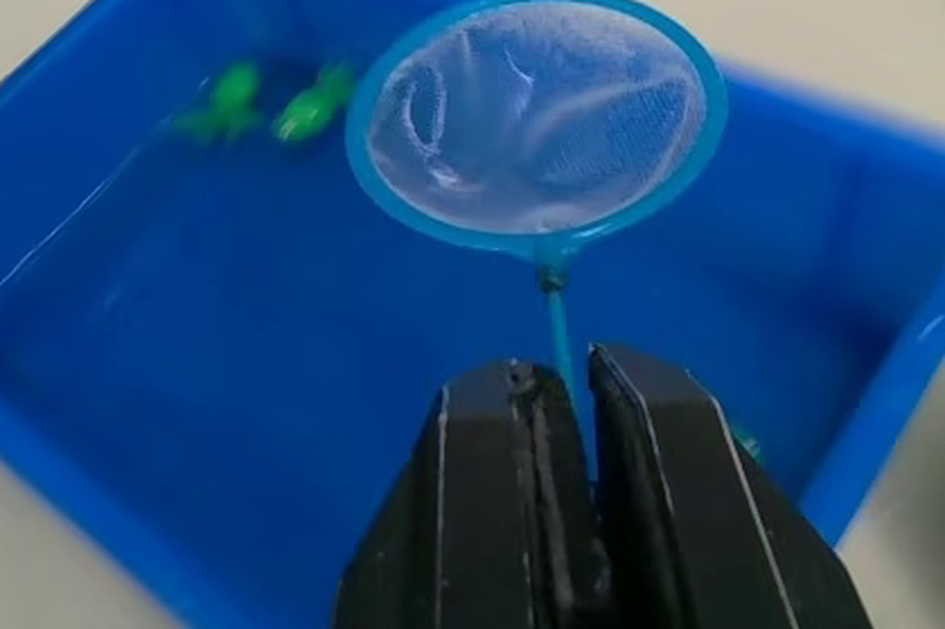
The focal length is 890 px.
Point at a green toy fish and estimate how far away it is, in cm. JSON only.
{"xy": [231, 113], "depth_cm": 35.2}
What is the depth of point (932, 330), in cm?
19.3
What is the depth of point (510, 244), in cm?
16.8
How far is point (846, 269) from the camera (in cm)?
23.9
